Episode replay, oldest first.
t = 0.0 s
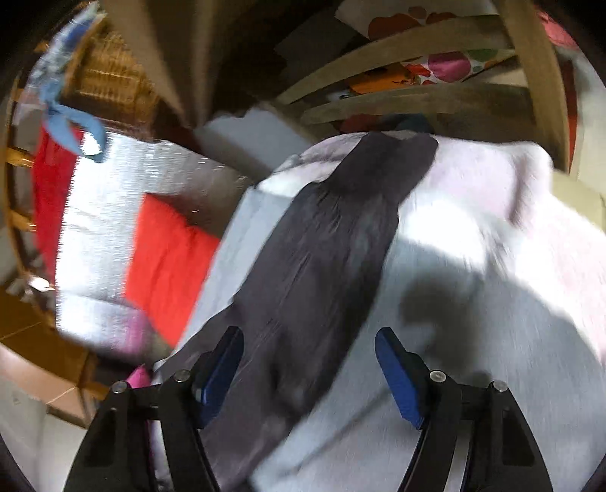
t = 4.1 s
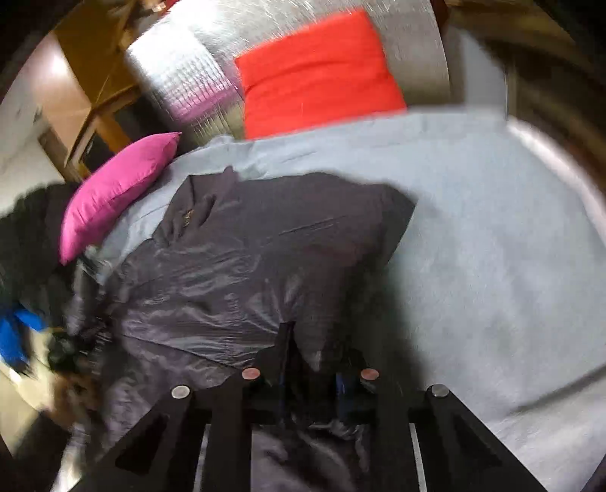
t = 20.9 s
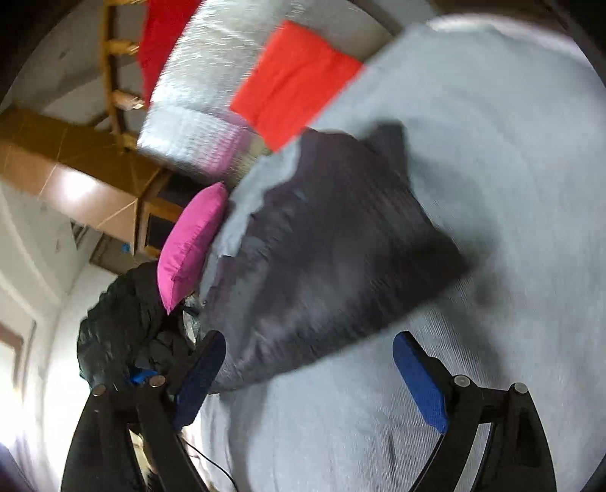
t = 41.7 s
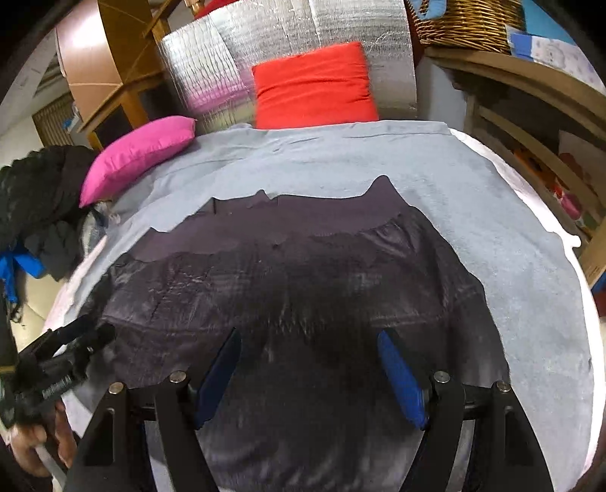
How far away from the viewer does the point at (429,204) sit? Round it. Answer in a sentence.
Looking through the camera, the point at (429,204) is about 0.27 m away.
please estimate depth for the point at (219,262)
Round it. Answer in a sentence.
Relative to the camera, the point at (219,262) sits at a depth of 0.21 m.
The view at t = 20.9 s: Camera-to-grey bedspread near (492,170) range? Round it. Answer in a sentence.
The grey bedspread near (492,170) sits 0.12 m from the camera.
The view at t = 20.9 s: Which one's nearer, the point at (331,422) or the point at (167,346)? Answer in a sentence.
The nearer to the camera, of the point at (331,422) and the point at (167,346), is the point at (331,422).
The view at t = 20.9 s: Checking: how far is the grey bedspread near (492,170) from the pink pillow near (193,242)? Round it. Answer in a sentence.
The distance of the grey bedspread near (492,170) from the pink pillow near (193,242) is about 0.63 m.
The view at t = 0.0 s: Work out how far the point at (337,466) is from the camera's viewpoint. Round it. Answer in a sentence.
The camera is separated from the point at (337,466) by 0.11 m.
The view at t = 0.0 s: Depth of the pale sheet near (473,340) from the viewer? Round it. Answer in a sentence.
The pale sheet near (473,340) has a depth from the camera of 0.09 m.
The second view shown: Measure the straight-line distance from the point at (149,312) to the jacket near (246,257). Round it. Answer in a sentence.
The 3D distance between the point at (149,312) and the jacket near (246,257) comes to 0.14 m.
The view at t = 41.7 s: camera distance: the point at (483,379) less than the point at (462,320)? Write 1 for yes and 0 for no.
1
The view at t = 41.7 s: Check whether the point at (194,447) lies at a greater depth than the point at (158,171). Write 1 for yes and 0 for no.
0
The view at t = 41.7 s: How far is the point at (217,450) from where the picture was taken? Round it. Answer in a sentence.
From where the picture was taken, the point at (217,450) is about 0.10 m away.
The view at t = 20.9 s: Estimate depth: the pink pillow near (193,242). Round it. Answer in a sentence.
Looking through the camera, the pink pillow near (193,242) is about 0.57 m away.
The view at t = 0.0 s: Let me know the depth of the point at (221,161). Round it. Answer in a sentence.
The estimated depth of the point at (221,161) from the camera is 0.68 m.
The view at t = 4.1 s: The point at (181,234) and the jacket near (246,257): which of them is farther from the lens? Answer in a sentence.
Of the point at (181,234) and the jacket near (246,257), the one sitting further away is the point at (181,234).
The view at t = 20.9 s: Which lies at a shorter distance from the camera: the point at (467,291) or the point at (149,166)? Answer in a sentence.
Between the point at (467,291) and the point at (149,166), the one that comes first in depth is the point at (467,291).
